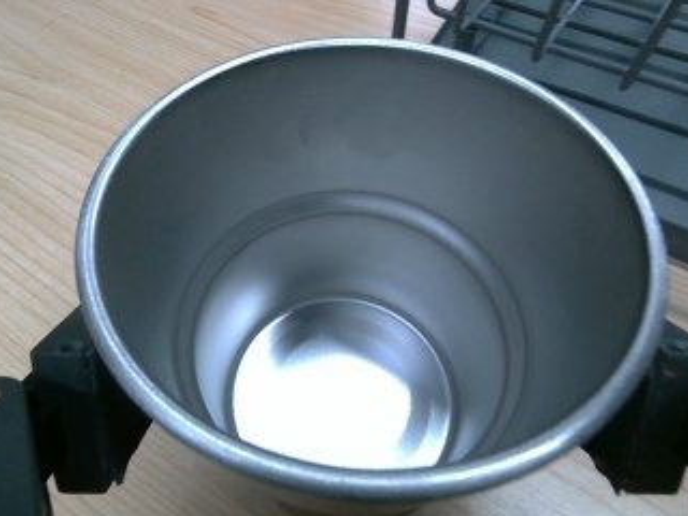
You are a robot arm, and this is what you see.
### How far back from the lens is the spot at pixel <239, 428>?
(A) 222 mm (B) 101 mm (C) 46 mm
B

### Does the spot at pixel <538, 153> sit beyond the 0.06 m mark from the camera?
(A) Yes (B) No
A

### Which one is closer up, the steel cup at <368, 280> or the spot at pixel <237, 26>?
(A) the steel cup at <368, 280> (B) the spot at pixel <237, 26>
A

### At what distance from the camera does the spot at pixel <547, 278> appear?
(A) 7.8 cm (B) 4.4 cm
A

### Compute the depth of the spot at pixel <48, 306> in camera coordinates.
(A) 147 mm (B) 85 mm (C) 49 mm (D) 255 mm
A

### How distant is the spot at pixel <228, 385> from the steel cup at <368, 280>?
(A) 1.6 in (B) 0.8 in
A

